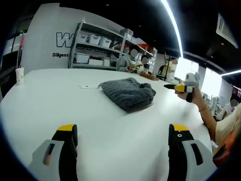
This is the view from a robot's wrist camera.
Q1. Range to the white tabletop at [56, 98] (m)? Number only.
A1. 0.199

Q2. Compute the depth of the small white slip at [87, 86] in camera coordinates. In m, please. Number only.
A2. 0.358

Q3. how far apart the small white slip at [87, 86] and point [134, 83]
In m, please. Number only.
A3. 0.235

